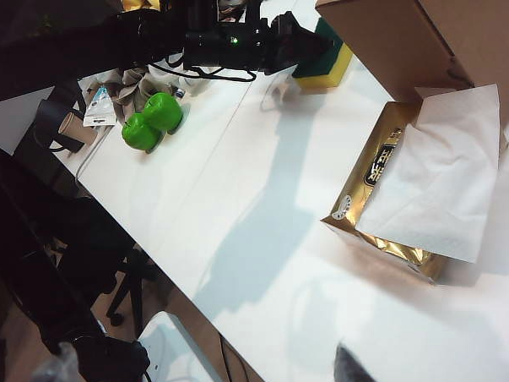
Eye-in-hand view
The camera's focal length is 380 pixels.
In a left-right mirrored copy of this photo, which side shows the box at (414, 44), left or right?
left
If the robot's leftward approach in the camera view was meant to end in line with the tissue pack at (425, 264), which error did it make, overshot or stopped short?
overshot
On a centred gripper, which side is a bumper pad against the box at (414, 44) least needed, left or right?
left
